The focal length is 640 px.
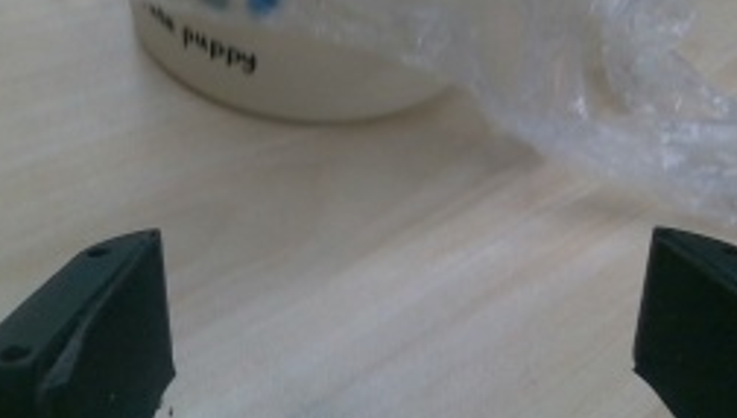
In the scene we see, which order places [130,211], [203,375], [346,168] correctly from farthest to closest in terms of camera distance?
[346,168] > [130,211] > [203,375]

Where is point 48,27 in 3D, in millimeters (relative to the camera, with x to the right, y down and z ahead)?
(-111, -63, 217)

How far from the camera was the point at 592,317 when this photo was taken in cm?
17.6

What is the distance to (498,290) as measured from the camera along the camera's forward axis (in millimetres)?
176

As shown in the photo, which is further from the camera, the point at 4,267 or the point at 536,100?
the point at 536,100

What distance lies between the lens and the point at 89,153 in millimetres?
185

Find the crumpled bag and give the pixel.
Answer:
(688, 124)

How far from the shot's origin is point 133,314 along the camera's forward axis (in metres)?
0.082

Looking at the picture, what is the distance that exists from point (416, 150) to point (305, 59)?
0.161 feet

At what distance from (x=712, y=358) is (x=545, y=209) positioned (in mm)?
117

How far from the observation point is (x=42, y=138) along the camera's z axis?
0.186m

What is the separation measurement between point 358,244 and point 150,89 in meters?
0.088

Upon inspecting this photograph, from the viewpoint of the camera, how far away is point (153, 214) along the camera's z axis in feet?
0.574

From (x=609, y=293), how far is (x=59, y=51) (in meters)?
0.191

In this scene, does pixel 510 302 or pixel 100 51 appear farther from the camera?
pixel 100 51

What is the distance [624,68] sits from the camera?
0.231 metres

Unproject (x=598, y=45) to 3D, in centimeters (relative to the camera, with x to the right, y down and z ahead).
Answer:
(7.9, -5.7, 22.4)

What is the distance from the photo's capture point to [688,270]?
8.7 cm
